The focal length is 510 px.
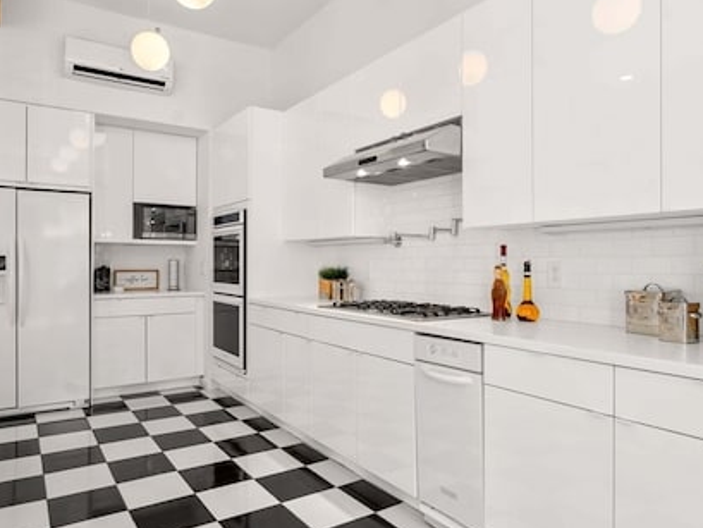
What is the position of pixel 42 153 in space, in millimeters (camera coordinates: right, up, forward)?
(-2340, 829, 3666)

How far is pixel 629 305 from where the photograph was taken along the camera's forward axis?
2.03 metres

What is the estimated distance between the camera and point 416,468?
2.31 meters

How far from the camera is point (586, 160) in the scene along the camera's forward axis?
196 centimetres

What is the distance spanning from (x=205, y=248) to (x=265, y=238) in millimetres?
899

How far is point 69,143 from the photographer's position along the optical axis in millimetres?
3771

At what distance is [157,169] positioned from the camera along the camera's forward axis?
4485 mm

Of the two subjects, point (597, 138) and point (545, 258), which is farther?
point (545, 258)

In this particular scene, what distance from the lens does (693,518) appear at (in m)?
1.42

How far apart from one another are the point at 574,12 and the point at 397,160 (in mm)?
981

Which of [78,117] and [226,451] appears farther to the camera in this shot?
[78,117]

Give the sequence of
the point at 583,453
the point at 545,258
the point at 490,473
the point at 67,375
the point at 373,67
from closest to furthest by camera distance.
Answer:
the point at 583,453
the point at 490,473
the point at 545,258
the point at 373,67
the point at 67,375

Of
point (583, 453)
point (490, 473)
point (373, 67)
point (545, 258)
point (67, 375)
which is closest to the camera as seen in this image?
point (583, 453)

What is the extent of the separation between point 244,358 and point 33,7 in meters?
3.22

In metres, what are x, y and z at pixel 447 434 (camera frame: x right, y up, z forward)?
(0.39, -0.70, 2.15)

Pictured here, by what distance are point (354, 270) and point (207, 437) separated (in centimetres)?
155

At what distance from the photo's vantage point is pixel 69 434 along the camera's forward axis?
10.7 ft

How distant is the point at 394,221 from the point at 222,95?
236 cm

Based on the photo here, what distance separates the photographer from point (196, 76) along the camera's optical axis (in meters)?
4.53

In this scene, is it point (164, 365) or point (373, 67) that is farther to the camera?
point (164, 365)

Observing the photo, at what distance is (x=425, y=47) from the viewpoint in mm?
2652

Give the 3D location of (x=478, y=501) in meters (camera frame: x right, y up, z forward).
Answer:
(0.48, -0.91, 2.01)

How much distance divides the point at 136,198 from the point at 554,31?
3.57m
